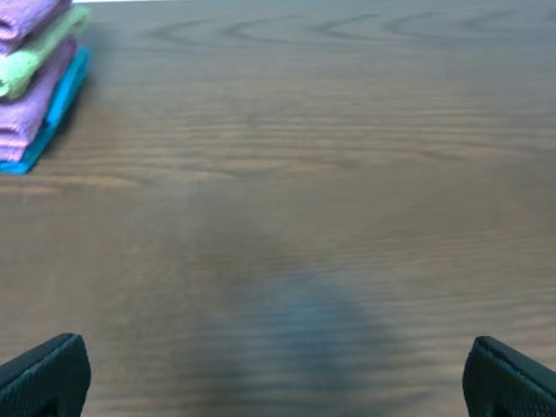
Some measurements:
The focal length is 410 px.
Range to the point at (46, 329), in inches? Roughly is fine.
The point at (46, 329) sits about 9 in away.

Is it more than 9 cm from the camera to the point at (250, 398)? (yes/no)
yes

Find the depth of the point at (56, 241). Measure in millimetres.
It's 281 mm away.

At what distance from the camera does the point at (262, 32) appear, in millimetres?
498 mm, roughly.

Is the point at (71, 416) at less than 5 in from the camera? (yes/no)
yes

